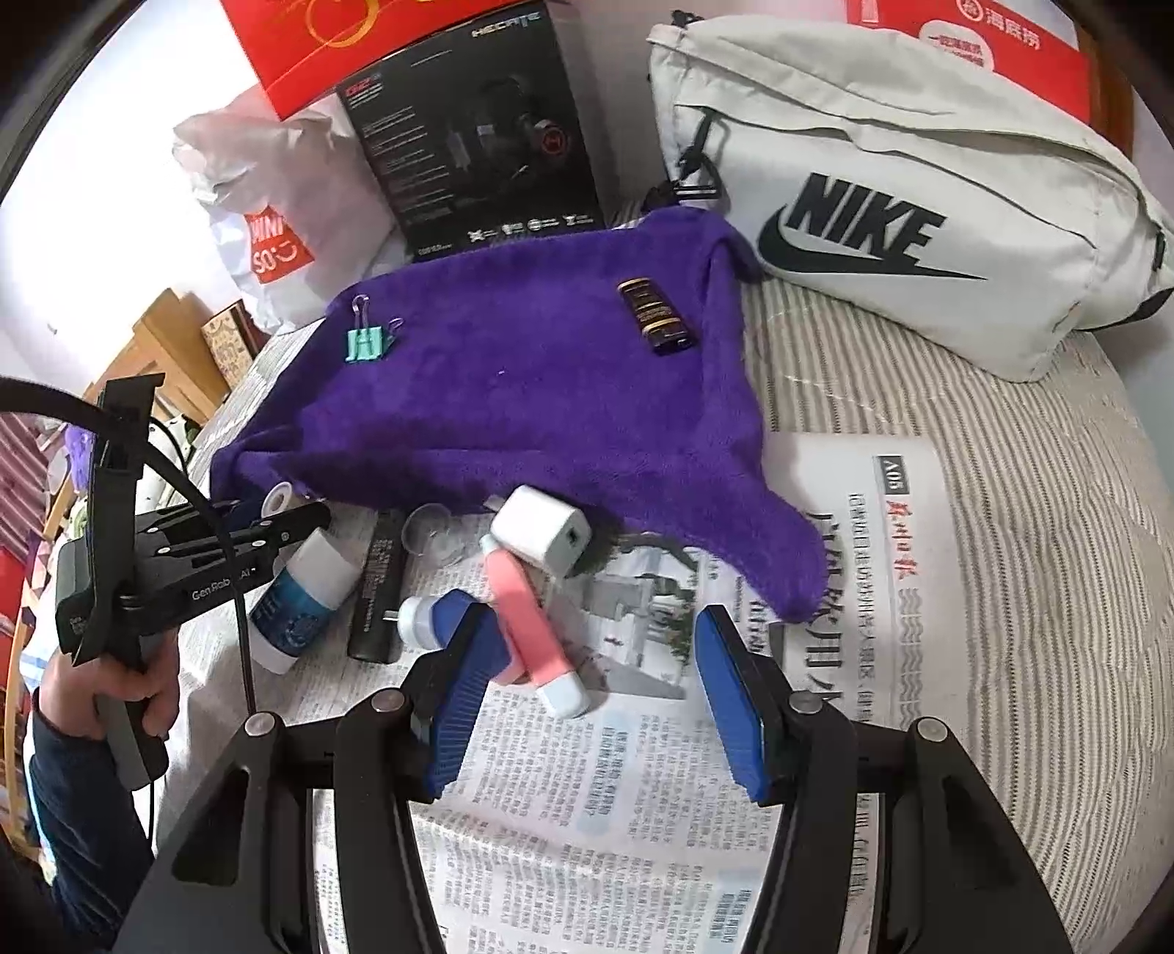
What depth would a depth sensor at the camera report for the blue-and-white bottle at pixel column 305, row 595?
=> 7.0 inches
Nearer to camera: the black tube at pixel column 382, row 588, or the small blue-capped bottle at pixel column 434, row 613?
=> The small blue-capped bottle
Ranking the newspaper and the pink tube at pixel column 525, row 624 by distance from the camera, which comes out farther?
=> The pink tube
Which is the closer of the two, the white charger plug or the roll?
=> The white charger plug
